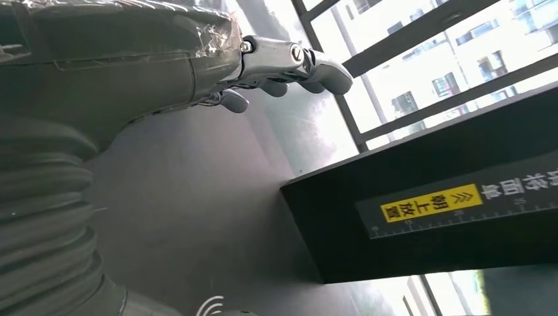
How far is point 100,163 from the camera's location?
0.697ft
